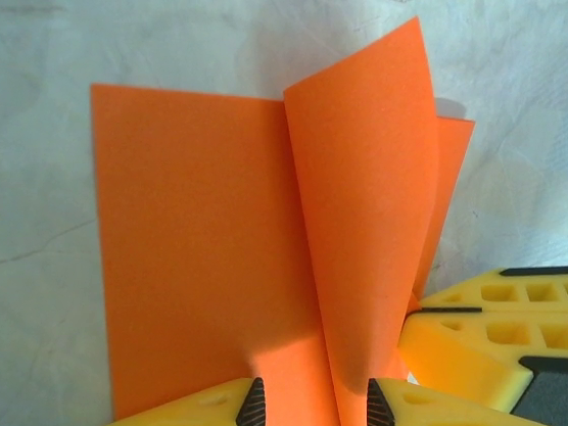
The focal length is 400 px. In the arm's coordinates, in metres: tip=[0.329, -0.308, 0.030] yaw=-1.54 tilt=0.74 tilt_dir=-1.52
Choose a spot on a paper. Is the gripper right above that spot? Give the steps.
Paper: at (230, 203)
Where the gripper would land: (286, 374)
Offset right in the picture ≈ -0.012 m
Offset up in the picture ≈ 0.048 m
Picture right, in the arm's axes = (cos(yaw), sin(yaw)) = (cos(-1.54), sin(-1.54)) = (0.031, -1.000)
Picture up, in the arm's axes = (-sin(yaw), cos(yaw)) = (1.000, 0.031)
Move = offset right × picture right + offset up × picture up = -0.012 × (0.031, -1.000) + 0.048 × (1.000, 0.031) = (0.048, 0.013) m
Goal = tip + move = (0.329, -0.308) + (0.048, 0.013) = (0.377, -0.295) m
Distance to move = √(0.048² + 0.013²) = 0.050 m
Lined up (within 0.02 m)? 0.050 ≥ 0.02, so no
